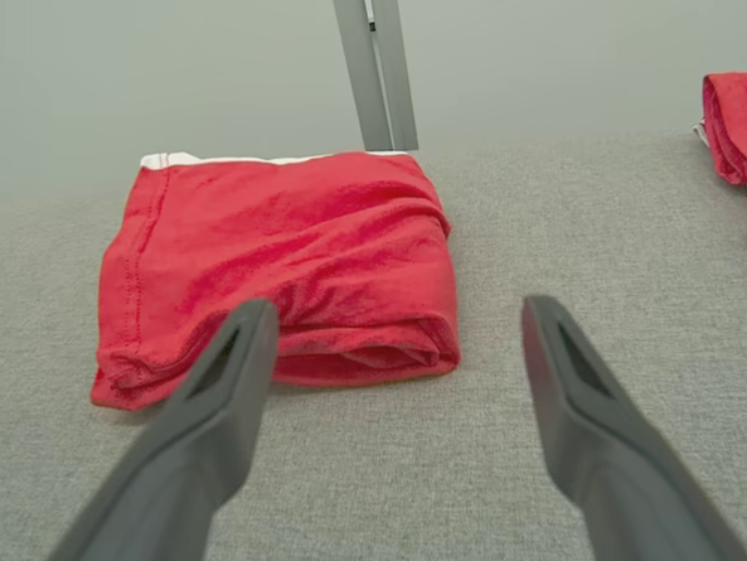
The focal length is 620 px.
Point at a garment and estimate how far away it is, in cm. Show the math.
Location: (305, 232)
Edge pixels: (99, 286), (448, 254)
Size in the image = √((448 - 99)² + (286 - 254)²) = 350 px
Real size ≈ 16.3 cm
Depth = focal length · real size / size in the image = 620 · 16.3 / 350 = 28.9 cm
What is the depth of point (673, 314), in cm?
27.6
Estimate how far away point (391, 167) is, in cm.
35.1
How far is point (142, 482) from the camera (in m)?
0.071
